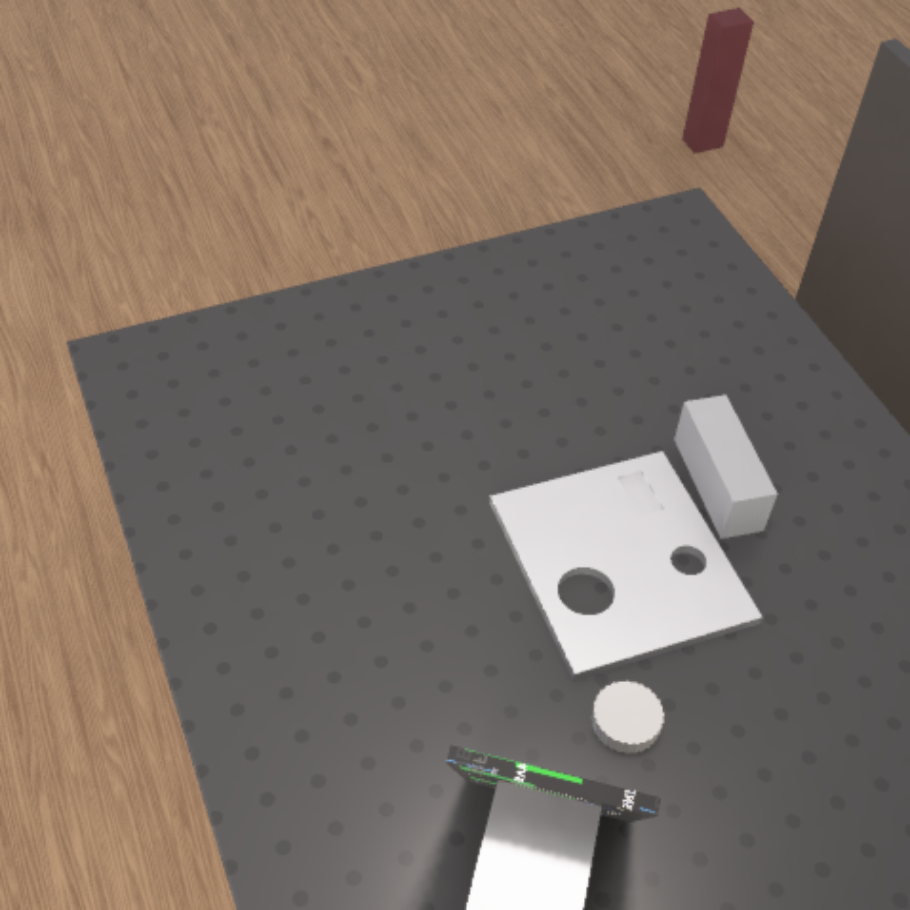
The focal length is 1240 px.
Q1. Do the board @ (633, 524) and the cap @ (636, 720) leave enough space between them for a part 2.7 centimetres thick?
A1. Nope.

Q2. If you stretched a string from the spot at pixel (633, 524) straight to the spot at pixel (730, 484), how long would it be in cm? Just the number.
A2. 8.6

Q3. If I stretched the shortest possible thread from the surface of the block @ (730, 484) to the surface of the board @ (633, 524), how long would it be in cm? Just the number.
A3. 0.9

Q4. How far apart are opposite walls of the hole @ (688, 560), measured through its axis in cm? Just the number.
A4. 3.0

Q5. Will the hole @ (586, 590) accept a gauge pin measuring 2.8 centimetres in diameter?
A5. Yep.

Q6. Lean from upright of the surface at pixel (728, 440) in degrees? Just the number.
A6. 90

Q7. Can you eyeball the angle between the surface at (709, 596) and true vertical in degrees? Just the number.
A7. 90

